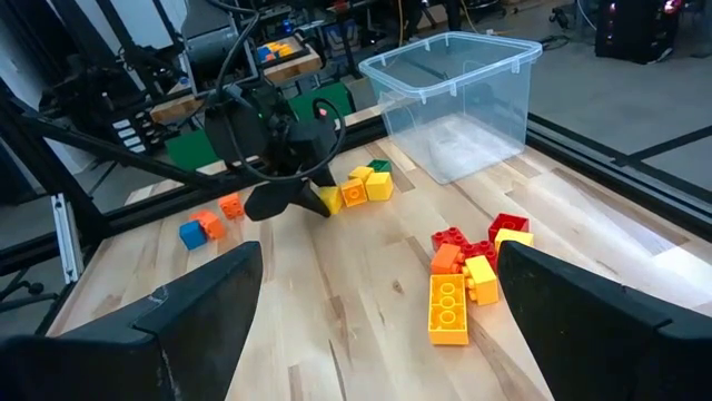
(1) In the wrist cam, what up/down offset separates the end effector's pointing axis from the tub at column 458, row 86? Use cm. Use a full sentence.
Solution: The end-effector-frame vertical offset from the gripper line to the tub at column 458, row 86 comes out to 3 centimetres up.
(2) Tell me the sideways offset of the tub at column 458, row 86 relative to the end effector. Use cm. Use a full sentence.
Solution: The left/right displacement of the tub at column 458, row 86 relative to the tool tip is 11 centimetres right.
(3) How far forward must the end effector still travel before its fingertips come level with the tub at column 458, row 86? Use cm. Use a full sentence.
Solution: The remaining forward travel before the fingers are even with the tub at column 458, row 86 is 35 centimetres.
